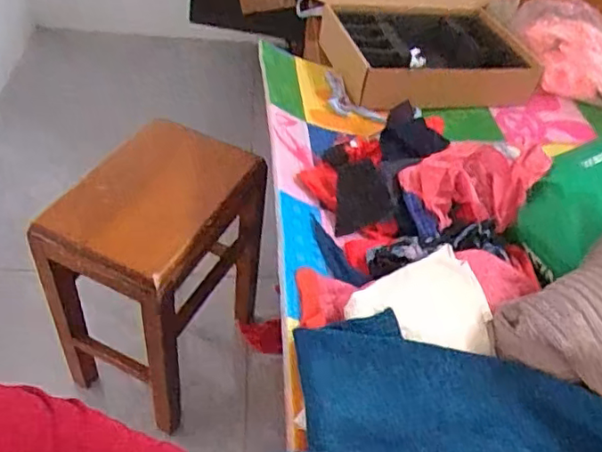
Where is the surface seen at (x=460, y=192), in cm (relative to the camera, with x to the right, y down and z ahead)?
(23.2, -4.9, 85.9)

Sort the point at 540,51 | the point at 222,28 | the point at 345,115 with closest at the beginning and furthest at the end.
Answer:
the point at 345,115
the point at 540,51
the point at 222,28

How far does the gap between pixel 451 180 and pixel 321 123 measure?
33.9cm

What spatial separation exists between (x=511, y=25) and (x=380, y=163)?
23.19 inches

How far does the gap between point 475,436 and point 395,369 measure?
10.7 cm

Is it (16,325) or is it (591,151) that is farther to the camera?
(16,325)

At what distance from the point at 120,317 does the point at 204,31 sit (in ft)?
3.425

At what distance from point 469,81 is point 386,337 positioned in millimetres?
647

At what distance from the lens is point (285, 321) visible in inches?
27.19

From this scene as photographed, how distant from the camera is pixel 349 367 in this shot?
2.081 ft

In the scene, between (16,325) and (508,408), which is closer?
(508,408)

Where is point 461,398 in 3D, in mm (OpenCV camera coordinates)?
(173, 186, 638)

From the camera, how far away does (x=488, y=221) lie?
826mm

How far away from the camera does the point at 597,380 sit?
652mm

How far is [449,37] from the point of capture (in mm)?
1255

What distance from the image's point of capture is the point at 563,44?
1201mm

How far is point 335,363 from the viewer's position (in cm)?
63.2

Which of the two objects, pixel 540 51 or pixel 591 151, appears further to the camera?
pixel 540 51

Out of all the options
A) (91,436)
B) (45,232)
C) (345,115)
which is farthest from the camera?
(345,115)

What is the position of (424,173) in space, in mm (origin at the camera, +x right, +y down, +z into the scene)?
(178, -75, 853)

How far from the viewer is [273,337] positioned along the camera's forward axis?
1.300 meters

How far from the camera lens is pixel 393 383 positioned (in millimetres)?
636

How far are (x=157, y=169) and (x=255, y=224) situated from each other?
0.239 m
